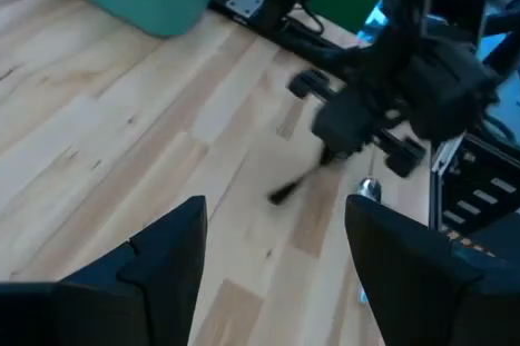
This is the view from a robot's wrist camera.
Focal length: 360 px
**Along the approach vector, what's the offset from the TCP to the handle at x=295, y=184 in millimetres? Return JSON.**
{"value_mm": 334}

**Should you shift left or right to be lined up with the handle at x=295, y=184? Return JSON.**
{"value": "right"}

